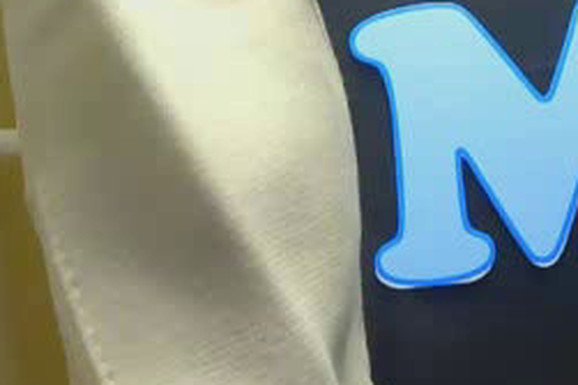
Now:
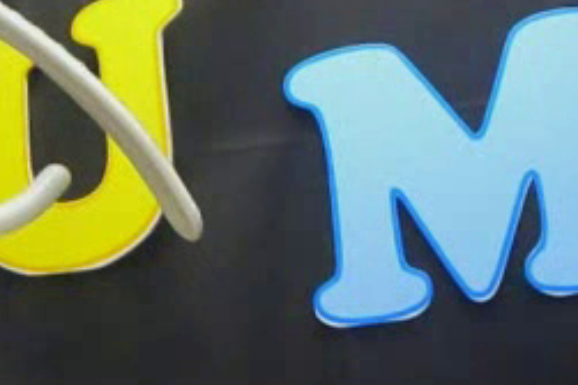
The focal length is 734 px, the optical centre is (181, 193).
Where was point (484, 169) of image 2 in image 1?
[551, 132]
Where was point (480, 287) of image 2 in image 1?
[543, 252]
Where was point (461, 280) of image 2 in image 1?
[525, 244]
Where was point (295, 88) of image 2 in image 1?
[363, 44]
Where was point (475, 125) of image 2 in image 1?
[543, 88]
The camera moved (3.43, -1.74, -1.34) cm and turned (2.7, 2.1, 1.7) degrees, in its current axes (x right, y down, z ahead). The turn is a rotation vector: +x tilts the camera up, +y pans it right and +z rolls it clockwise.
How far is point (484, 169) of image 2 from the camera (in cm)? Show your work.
Match in image 1: (551, 132)
Lens distortion: too large to triangulate
Depth by eye ≈ 61.5 cm
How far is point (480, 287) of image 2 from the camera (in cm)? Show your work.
Match in image 1: (543, 252)
Lens distortion: too large to triangulate
Depth by eye ≈ 59.9 cm
